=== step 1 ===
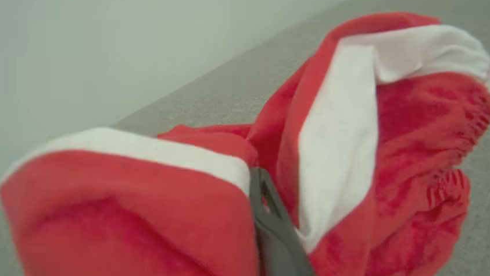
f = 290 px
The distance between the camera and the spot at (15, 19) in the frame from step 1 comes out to 32.6 centimetres.
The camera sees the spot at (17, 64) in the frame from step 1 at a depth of 34.8 centimetres.
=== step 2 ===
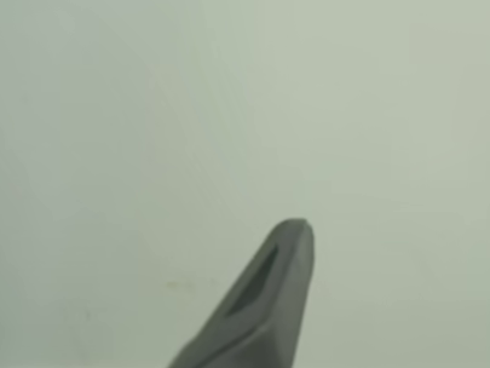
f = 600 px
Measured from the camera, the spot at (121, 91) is 55.5 centimetres away.
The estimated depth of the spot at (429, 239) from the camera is 50.8 centimetres.
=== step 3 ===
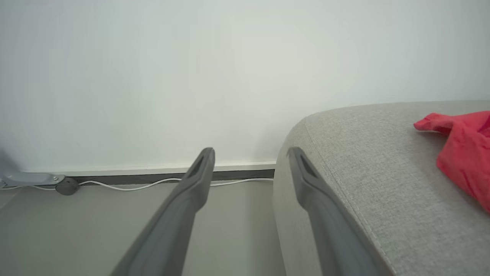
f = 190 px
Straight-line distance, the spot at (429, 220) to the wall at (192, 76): 42.6 centimetres.
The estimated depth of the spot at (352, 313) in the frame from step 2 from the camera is 57.2 centimetres.
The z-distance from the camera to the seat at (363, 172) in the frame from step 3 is 18.4 centimetres.
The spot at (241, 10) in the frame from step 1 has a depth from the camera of 51.4 centimetres.
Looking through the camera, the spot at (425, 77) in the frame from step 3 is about 42.1 centimetres away.
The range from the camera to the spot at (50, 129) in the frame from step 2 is 59.7 centimetres.
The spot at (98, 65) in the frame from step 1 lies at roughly 41.2 centimetres from the camera.
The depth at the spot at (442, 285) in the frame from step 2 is 52.4 centimetres.
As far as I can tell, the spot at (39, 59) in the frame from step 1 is 36.2 centimetres from the camera.
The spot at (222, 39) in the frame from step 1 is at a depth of 51.6 centimetres.
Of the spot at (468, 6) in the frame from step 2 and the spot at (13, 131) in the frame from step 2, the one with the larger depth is the spot at (13, 131) in the frame from step 2.
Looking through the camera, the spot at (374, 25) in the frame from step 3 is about 36.0 centimetres away.
